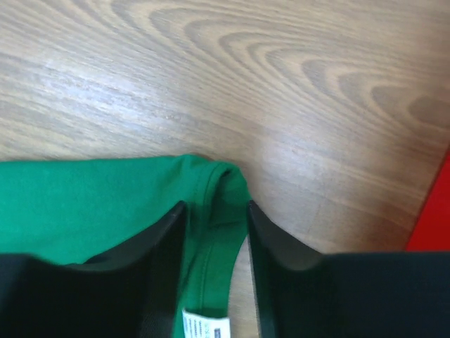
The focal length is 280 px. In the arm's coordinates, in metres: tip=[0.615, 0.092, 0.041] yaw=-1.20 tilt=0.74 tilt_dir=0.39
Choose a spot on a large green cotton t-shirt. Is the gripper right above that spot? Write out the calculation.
Large green cotton t-shirt: at (67, 210)
Spot straight below the gripper: (216, 205)
Offset right in the picture ≈ -0.088 m
Offset up in the picture ≈ -0.005 m
Picture right, in the arm's axes = (cos(yaw), sin(yaw)) = (cos(-1.20), sin(-1.20)) = (0.362, -0.932)
Picture up, in the arm's axes = (-sin(yaw), cos(yaw)) = (0.932, 0.362)
Move = offset right × picture right + offset up × picture up = -0.088 × (0.362, -0.932) + (-0.005) × (0.932, 0.362) = (-0.037, 0.080) m
Goal = tip + move = (0.615, 0.092) + (-0.037, 0.080) = (0.578, 0.172) m
Distance to move = √((-0.037)² + 0.080²) = 0.088 m
Lined up (within 0.02 m)? 0.088 ≥ 0.02, so no
